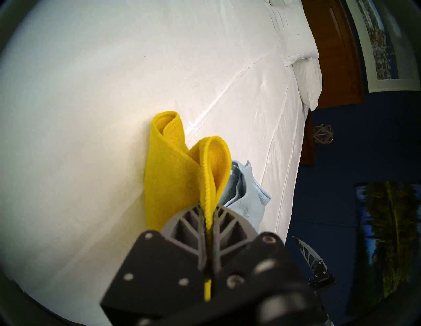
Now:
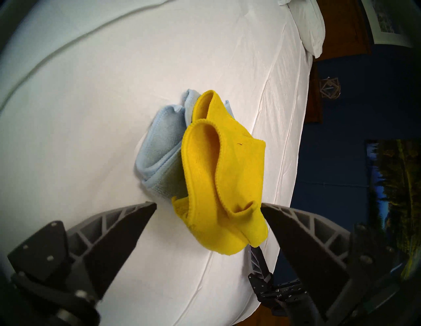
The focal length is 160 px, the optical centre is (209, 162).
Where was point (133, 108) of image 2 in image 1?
hidden
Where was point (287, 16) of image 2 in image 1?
[290, 76]
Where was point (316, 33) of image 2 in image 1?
[313, 89]
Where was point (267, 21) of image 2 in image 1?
[275, 87]
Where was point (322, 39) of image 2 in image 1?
[318, 94]
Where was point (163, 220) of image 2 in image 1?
hidden
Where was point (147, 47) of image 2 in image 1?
[214, 131]
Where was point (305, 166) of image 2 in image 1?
[299, 206]
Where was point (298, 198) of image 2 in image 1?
[291, 235]
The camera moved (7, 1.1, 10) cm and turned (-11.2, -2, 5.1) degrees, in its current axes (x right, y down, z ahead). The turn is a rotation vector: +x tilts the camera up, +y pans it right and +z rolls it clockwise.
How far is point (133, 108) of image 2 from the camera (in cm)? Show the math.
Match in image 1: hidden, so can't triangulate
Depth by eye ≈ 12.8 cm
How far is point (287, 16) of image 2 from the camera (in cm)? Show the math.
Match in image 1: (290, 76)
Lens distortion: too large to triangulate
Depth by eye ≈ 65.2 cm
